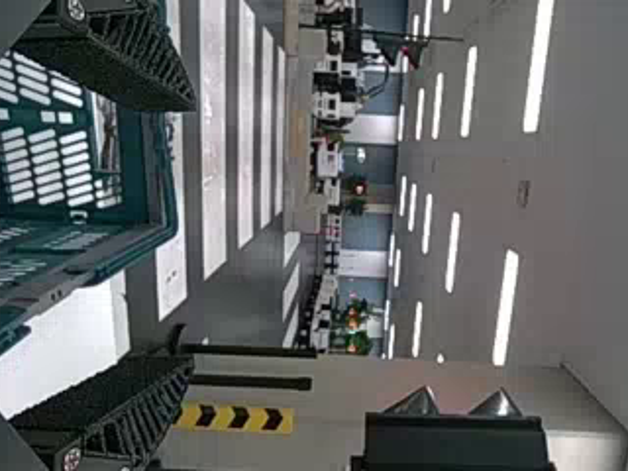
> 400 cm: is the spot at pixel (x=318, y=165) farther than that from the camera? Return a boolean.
true
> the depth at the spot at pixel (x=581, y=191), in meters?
Roughly 2.87 m.
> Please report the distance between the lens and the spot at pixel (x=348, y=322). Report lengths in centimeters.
Depth: 1090 cm.
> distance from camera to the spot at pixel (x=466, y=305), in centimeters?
553 cm or so.
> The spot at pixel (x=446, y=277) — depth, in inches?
261 in or so.
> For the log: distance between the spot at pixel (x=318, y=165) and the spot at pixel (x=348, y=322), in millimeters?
Roughly 4209 mm in a straight line.
